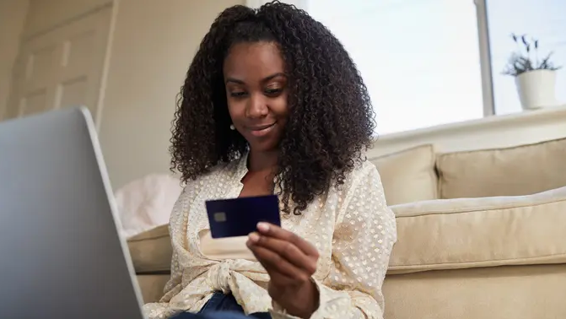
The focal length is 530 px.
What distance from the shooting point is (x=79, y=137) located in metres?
0.46

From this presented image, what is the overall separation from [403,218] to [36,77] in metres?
2.90

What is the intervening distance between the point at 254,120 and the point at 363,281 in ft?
1.20

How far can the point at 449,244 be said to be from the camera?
98 centimetres

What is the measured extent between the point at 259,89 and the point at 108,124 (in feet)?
6.62

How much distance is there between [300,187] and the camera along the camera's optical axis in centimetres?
96

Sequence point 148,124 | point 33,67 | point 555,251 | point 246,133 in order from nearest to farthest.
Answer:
1. point 555,251
2. point 246,133
3. point 148,124
4. point 33,67

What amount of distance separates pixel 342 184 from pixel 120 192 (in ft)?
5.04

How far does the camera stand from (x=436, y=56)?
2.00m

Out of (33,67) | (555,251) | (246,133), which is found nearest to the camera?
(555,251)

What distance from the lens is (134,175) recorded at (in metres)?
2.66

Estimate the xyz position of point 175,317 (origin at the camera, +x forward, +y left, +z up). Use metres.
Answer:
(0.55, 0.11, -0.16)

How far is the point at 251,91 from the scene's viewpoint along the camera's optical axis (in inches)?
40.1

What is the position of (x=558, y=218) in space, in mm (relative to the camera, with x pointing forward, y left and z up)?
(930, -482, -104)

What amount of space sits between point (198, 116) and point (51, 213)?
2.39 feet

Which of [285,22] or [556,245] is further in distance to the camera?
[285,22]

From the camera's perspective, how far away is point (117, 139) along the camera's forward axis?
277 centimetres

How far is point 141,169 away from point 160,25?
743mm

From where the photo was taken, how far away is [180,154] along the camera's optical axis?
1241 millimetres

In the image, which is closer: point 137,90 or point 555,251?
point 555,251

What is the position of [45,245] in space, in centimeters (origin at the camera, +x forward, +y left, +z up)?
(50, 23, -8)

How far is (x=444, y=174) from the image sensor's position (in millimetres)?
1500

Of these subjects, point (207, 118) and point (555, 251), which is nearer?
point (555, 251)
